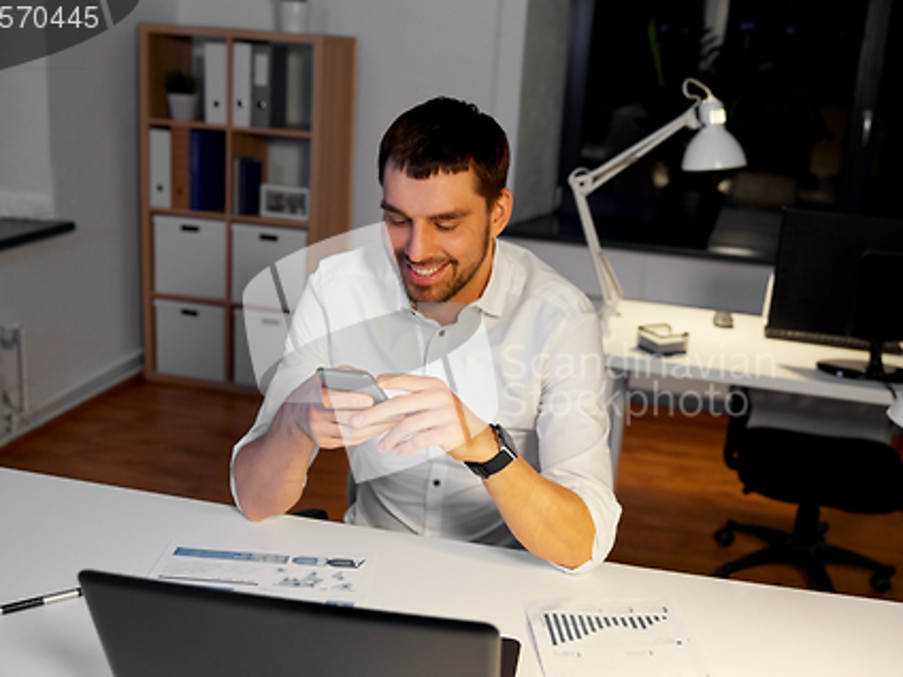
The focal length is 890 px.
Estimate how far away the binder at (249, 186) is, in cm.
375.1
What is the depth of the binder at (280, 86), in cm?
370.7
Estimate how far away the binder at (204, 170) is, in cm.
374.8
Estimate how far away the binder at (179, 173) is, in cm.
371.9
